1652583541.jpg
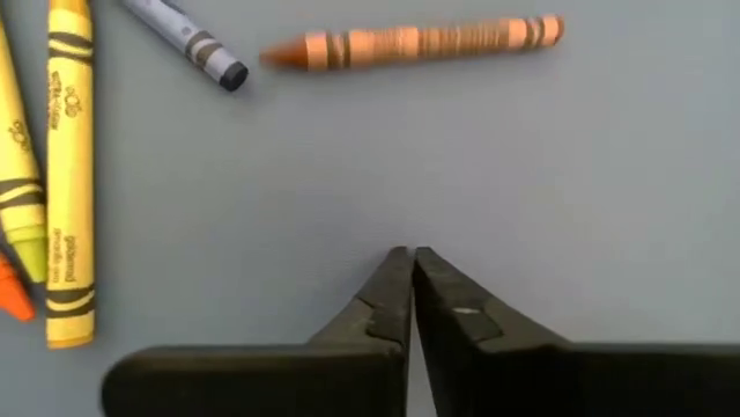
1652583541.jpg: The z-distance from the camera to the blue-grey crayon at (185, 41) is 0.09 metres.
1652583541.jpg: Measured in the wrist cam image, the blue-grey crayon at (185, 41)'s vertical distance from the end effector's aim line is 0.06 metres up.
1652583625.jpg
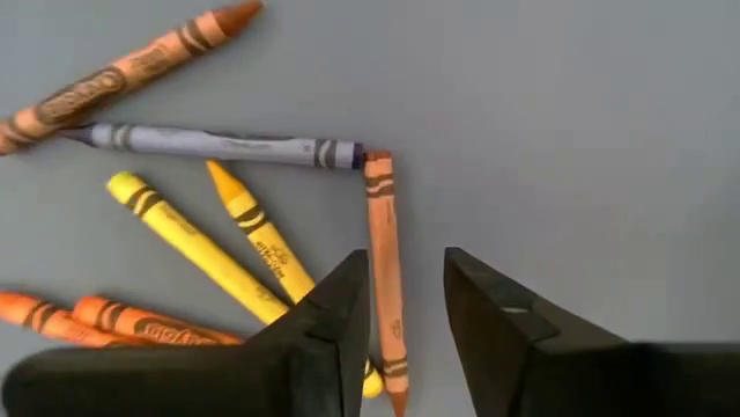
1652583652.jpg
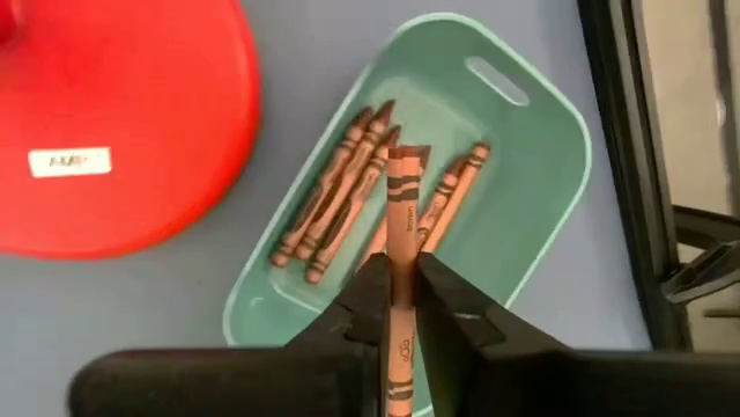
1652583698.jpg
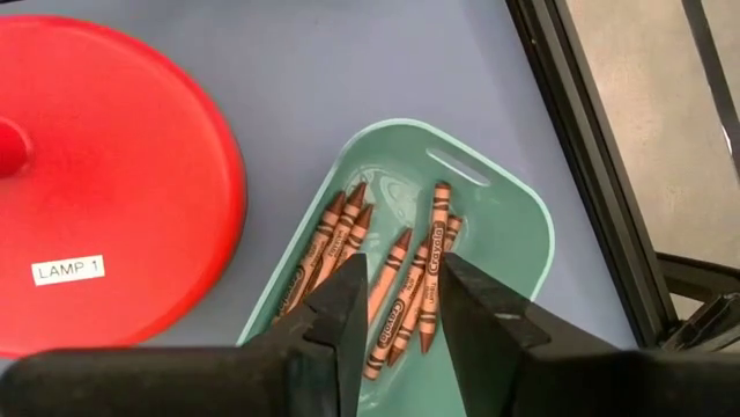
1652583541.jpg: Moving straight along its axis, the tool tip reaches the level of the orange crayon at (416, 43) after 0.02 metres.
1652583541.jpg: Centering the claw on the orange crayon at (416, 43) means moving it 0.00 metres right and 0.06 metres up.
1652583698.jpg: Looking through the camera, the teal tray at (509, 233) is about 0.18 metres away.
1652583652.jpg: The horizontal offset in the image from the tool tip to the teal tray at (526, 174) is 0.07 metres right.
